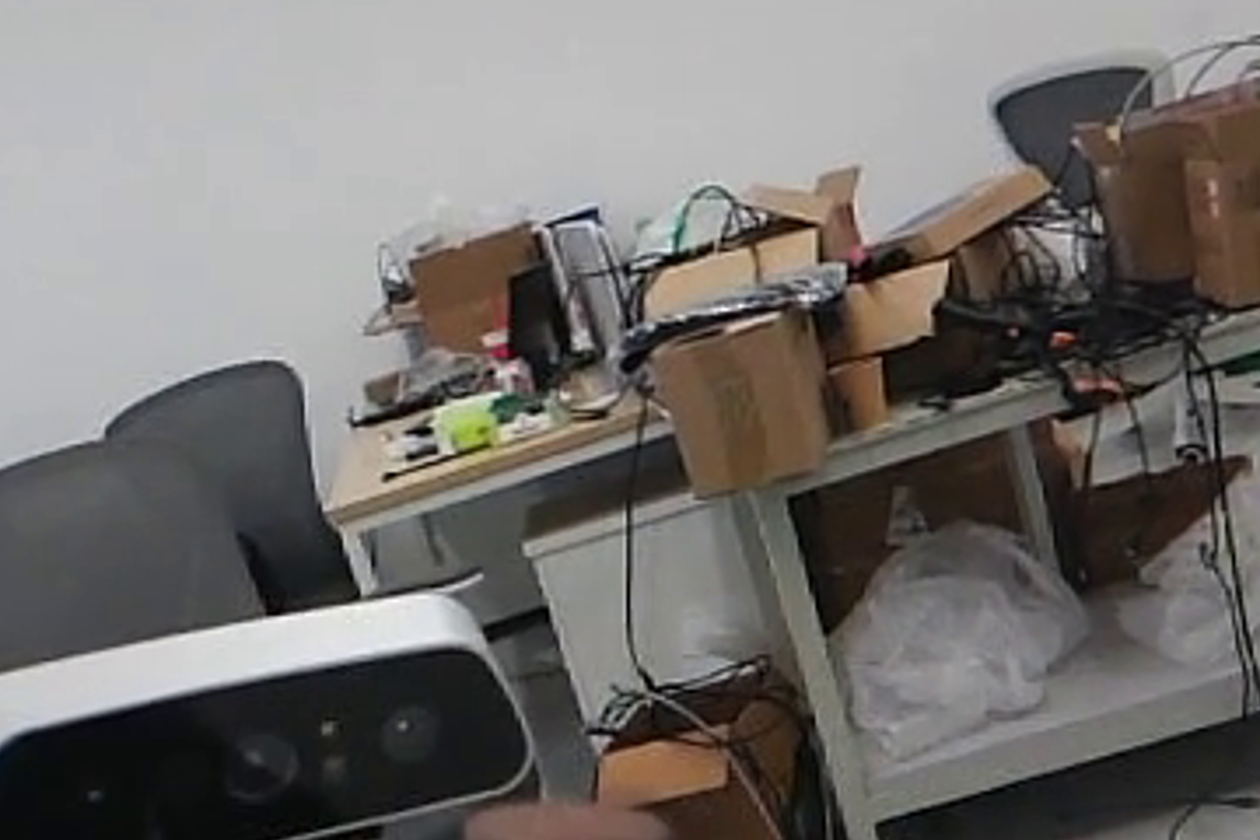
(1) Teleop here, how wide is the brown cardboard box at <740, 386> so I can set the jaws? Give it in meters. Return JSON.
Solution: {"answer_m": 0.19}
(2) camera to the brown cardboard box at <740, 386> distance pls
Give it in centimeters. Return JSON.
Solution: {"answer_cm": 209}
